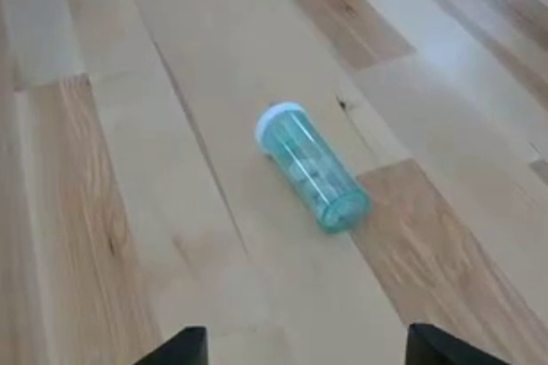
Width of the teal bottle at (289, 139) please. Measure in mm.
22 mm
